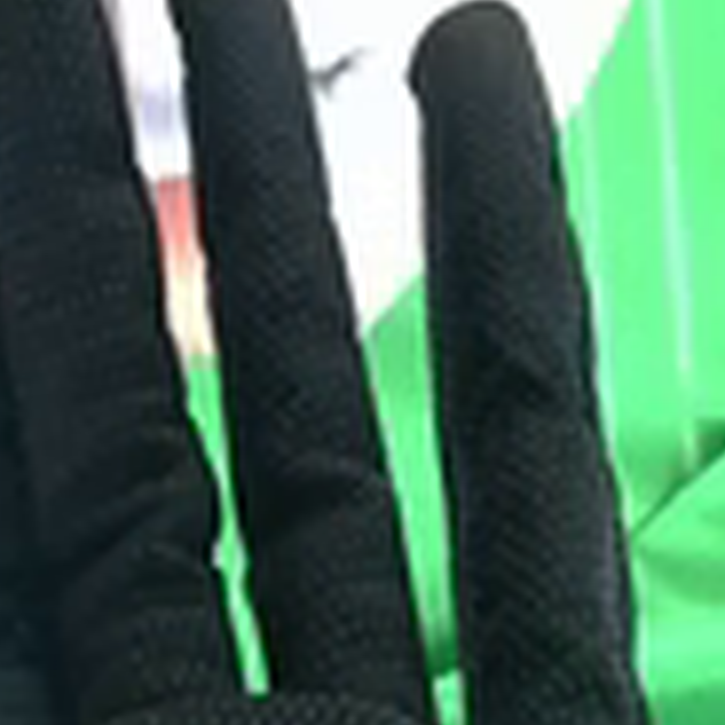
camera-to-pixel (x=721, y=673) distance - 4.7 feet
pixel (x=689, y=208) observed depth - 4.4 feet
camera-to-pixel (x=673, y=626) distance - 4.7 feet
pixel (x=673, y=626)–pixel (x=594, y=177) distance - 1.4 feet
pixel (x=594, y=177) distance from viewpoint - 4.4 feet
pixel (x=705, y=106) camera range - 4.4 feet
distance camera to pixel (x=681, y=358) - 4.6 feet
